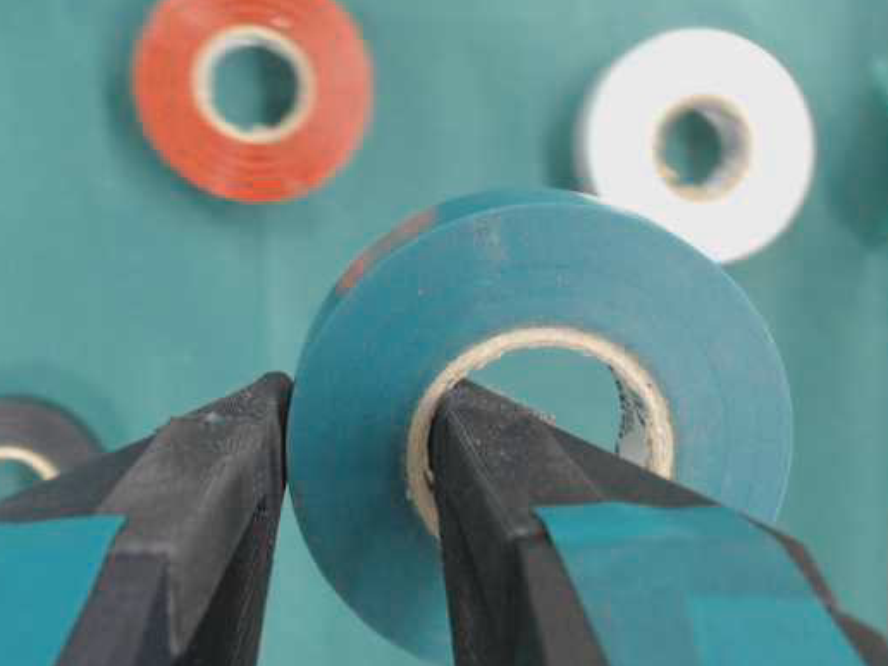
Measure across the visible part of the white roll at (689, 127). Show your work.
Physical size ≈ 8.0 cm
Opposite edges: (600, 79), (806, 190)
Size in the image = √((806 − 600)² + (190 − 79)²) = 234 px
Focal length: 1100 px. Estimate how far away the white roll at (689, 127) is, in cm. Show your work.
Distance = focal length × physical size ÷ size in the image = 1100 × 8.0 ÷ 234 = 37.6 cm
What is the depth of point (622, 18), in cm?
38.0
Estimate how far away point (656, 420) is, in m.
0.134
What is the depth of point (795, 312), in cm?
39.6
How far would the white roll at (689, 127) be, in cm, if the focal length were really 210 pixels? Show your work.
Distance = focal length × physical size ÷ size in the image = 210 × 8.0 ÷ 234 = 7.2 cm
